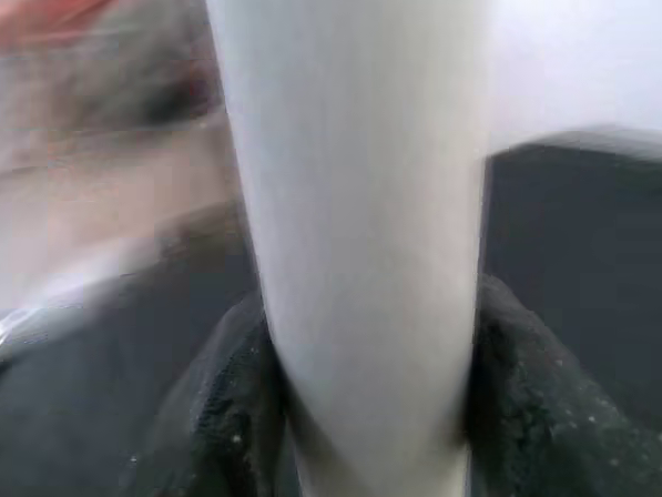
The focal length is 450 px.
**Question:** Check: the leg @ (x=359, y=244) nearer than 0.029 metres to camera? Answer yes or no.
**Answer:** no

**Question:** How far does the camera sit from the surface at (x=475, y=450), in metres?
**Answer:** 0.075 metres

**Question:** distance camera the surface at (x=305, y=454)
(Unit: metres)
**Answer:** 0.076 metres

